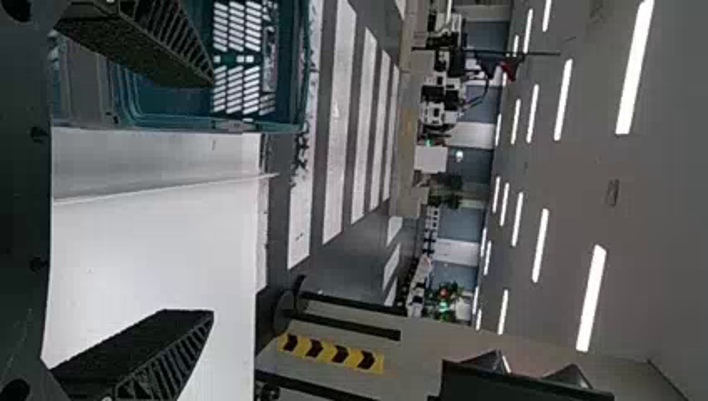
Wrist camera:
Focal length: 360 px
Where along the depth axis is the crate at 167,106, counting from the camera (m)? Answer in a sentence.
The crate at 167,106 sits about 0.48 m away.
What depth would a depth sensor at the camera report for the spot at pixel 652,256 (m)? Tell me briefly.
Approximately 2.85 m.
I need to know which is nearer the camera, the spot at pixel 359,54 or the spot at pixel 453,340. Answer in a sentence.
Pretty sure it's the spot at pixel 453,340.
Check if the spot at pixel 630,104 is closer to camera than the spot at pixel 288,293. Answer yes or no.
no
Are the camera and the spot at pixel 328,89 separated by more than 4.6 m? Answer yes or no.
no
